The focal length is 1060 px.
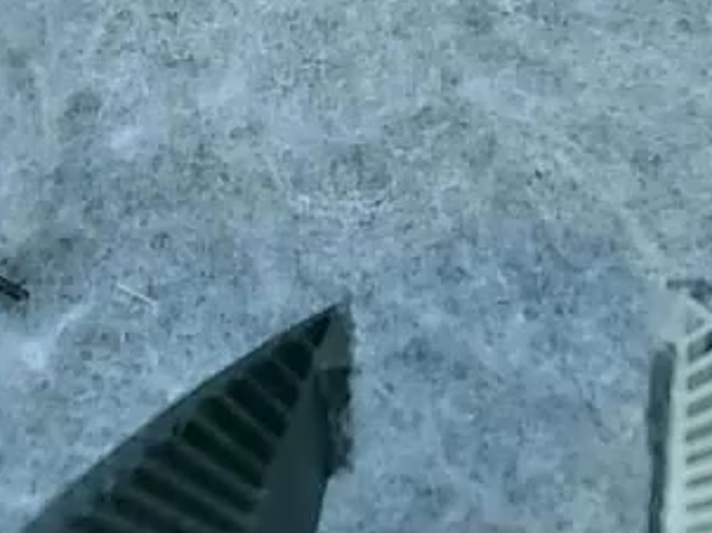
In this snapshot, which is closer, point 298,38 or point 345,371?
point 345,371

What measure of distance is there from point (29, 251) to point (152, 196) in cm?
1.9

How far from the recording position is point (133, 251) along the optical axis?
0.15m

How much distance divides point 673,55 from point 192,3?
0.07m

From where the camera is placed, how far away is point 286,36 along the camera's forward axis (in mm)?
147

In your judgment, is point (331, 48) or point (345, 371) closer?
point (345, 371)

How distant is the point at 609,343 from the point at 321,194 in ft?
0.14

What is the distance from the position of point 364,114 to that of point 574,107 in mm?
28

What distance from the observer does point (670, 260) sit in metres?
0.14

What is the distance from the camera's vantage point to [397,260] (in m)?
0.14

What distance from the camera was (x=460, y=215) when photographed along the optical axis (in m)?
0.14

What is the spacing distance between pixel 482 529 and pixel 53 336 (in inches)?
2.48

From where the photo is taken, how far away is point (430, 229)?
0.462 ft

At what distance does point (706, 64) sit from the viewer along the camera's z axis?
0.448 feet

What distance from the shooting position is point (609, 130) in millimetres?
138

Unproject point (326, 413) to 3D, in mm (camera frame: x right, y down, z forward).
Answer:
(-3, 17, 122)

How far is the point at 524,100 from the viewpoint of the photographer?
140 millimetres

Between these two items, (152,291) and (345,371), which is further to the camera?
(152,291)

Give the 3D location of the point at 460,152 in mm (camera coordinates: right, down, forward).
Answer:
(14, -15, 141)

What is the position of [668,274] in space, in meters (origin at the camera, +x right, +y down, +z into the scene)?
(0.040, 0.001, 0.135)
